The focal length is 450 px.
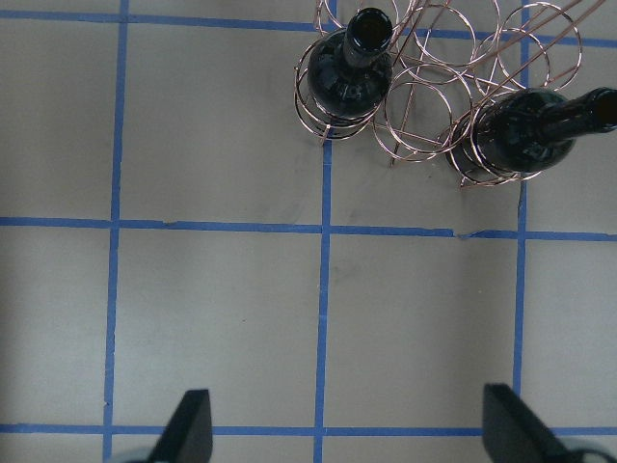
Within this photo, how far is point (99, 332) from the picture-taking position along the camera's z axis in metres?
0.512

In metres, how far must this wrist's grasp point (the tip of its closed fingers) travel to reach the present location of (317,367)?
0.381

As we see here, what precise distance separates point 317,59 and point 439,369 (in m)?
0.381

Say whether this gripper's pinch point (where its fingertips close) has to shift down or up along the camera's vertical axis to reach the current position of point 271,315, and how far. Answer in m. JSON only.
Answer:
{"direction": "down", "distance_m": 0.042}

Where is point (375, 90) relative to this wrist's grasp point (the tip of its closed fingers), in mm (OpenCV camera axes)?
(38, -171, 199)

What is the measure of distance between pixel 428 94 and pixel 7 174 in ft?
1.638

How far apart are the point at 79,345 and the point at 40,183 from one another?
0.628 ft

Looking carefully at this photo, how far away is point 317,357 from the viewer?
0.526 metres

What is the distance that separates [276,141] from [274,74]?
7.8 centimetres

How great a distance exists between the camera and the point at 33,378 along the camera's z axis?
50.8 centimetres

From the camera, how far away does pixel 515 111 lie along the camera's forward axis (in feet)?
1.225

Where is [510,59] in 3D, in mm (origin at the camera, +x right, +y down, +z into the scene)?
(239, -206, 541)

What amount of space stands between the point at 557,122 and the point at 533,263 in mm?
259

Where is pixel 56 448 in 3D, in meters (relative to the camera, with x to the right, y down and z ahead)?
(-0.297, 0.253, 0.510)

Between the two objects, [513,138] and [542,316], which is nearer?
[513,138]

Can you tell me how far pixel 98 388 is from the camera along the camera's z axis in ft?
1.681

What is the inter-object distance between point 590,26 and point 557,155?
0.295 metres

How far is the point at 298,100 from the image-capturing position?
1.716 ft

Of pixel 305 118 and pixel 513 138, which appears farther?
pixel 305 118

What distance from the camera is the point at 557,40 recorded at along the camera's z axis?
1.787ft

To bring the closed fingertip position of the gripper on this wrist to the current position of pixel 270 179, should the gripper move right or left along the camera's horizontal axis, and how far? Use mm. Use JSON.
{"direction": "left", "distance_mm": 62}

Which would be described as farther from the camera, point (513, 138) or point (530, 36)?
point (530, 36)

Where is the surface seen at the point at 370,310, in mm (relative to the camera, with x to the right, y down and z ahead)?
(67, 97, 529)

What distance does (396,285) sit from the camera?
531mm

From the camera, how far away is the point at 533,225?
0.540m
